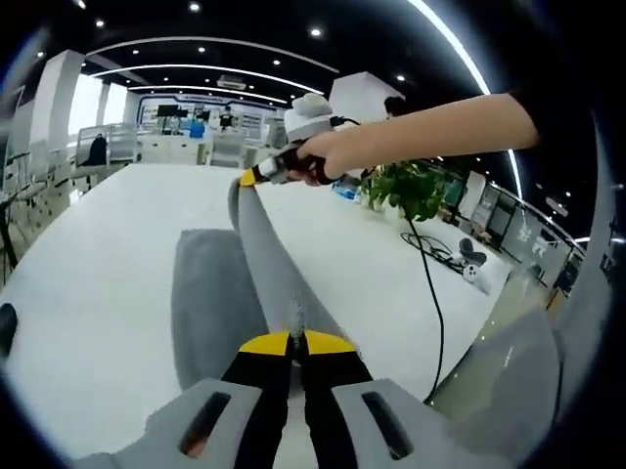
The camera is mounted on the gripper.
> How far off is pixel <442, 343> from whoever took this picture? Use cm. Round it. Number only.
27
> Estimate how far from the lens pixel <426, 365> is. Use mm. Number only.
228
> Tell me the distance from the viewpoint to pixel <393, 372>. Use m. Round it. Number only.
0.22
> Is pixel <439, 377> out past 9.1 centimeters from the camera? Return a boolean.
True
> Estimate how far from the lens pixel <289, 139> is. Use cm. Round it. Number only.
28
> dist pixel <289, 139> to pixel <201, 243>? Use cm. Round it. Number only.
25
